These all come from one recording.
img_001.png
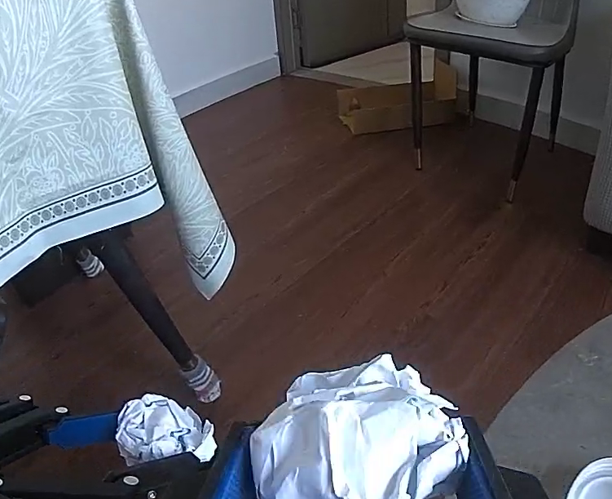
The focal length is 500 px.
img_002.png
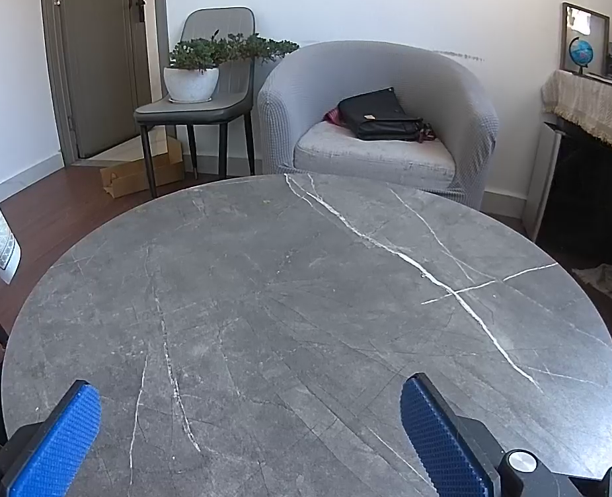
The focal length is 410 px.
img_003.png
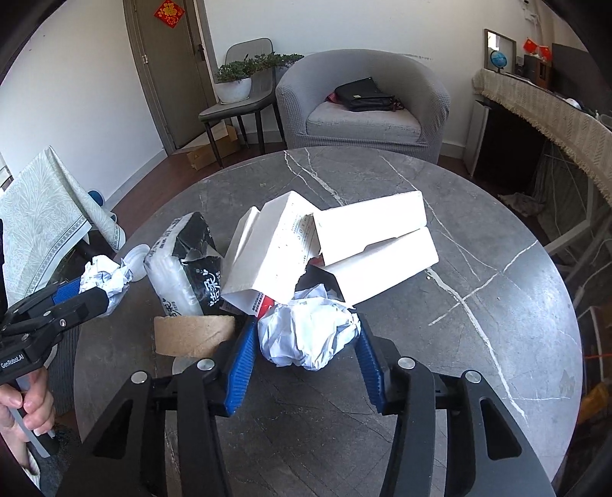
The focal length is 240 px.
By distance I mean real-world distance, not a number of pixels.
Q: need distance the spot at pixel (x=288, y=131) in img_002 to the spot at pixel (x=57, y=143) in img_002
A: The distance from the spot at pixel (x=288, y=131) in img_002 to the spot at pixel (x=57, y=143) in img_002 is 1.797 meters.
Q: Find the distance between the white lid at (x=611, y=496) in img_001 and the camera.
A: The white lid at (x=611, y=496) in img_001 sits 0.156 meters from the camera.
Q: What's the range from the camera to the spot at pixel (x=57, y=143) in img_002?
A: Along the camera's viewing axis, the spot at pixel (x=57, y=143) in img_002 is 2.122 meters out.
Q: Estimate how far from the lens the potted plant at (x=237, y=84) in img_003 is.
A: The distance from the camera to the potted plant at (x=237, y=84) in img_003 is 0.995 meters.
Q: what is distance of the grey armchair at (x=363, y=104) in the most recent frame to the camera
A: The grey armchair at (x=363, y=104) in the most recent frame has a depth from the camera of 0.877 meters.
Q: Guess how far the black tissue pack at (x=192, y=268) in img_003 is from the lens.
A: The depth of the black tissue pack at (x=192, y=268) in img_003 is 0.102 meters.
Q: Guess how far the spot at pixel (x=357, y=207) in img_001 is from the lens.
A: The photo places the spot at pixel (x=357, y=207) in img_001 at a depth of 1.306 meters.
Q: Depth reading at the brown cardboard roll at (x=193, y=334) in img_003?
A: The camera's distance to the brown cardboard roll at (x=193, y=334) in img_003 comes out to 0.100 meters.
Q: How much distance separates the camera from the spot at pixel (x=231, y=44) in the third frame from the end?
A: Along the camera's viewing axis, the spot at pixel (x=231, y=44) in the third frame from the end is 2.063 meters out.
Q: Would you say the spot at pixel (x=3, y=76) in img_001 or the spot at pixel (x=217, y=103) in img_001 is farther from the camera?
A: In terms of distance to the camera, between the spot at pixel (x=3, y=76) in img_001 and the spot at pixel (x=217, y=103) in img_001 the larger belongs to the spot at pixel (x=217, y=103) in img_001.
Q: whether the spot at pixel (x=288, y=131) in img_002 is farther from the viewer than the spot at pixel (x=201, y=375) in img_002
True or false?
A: true
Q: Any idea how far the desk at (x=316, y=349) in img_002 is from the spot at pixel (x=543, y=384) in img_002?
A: distance from the desk at (x=316, y=349) in img_002 to the spot at pixel (x=543, y=384) in img_002 is roughly 0.156 meters
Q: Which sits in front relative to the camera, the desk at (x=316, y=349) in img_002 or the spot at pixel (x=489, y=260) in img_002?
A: In the depth comparison of the desk at (x=316, y=349) in img_002 and the spot at pixel (x=489, y=260) in img_002, the closer one is the desk at (x=316, y=349) in img_002.
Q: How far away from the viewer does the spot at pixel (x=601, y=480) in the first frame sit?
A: Along the camera's viewing axis, the spot at pixel (x=601, y=480) in the first frame is 0.160 meters out.
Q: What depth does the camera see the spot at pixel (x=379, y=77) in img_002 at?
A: The camera depth at the spot at pixel (x=379, y=77) in img_002 is 1.485 meters.
